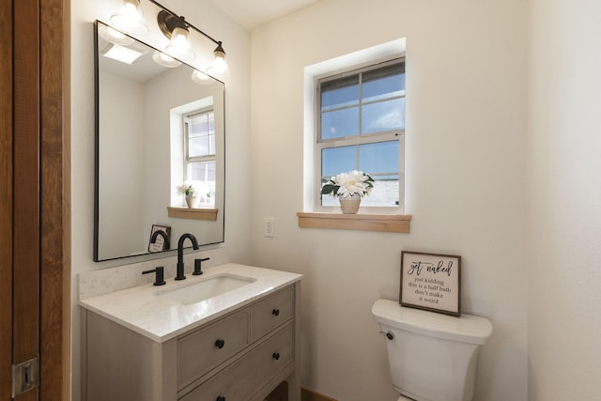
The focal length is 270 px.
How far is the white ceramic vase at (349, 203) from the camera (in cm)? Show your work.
Opposite edges: (338, 199), (361, 199)
Actual span: about 12.7 cm
Apparent span = 361 - 338 = 23 px
Depth = focal length * actual span / apparent span = 270 * 12.7 / 23 = 149.1 cm
